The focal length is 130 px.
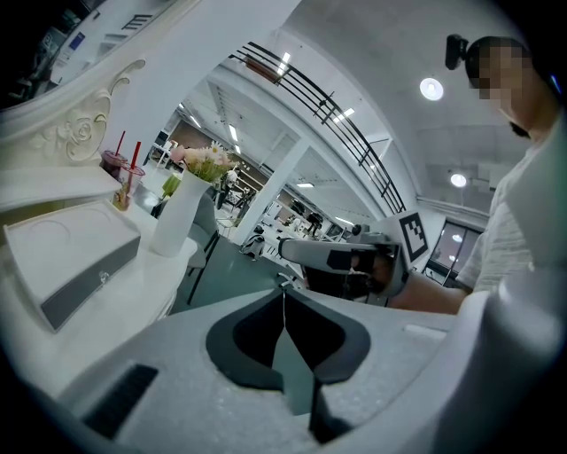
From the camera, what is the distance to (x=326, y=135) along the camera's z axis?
2313 mm

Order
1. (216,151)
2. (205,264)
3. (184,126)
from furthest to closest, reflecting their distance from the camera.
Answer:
1. (184,126)
2. (205,264)
3. (216,151)

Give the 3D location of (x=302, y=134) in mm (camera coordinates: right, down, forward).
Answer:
(360, -1713, 2264)

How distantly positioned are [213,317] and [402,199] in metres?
5.771

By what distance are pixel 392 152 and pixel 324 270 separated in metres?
5.254

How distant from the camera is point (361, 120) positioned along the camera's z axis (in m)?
3.173

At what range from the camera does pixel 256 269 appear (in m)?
2.200

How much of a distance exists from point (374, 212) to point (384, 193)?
0.847m

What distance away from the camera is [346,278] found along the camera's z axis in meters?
0.144

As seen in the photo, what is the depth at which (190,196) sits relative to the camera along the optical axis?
0.949ft

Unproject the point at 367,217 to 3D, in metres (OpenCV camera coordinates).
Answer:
(2.602, -0.194, 3.774)

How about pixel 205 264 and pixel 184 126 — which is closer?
pixel 205 264

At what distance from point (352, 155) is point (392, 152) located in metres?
2.030

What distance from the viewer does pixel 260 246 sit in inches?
92.75

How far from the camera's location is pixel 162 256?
287 mm

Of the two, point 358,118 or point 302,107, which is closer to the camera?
point 302,107

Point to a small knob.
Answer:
(104, 278)

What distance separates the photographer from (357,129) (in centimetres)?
261.8
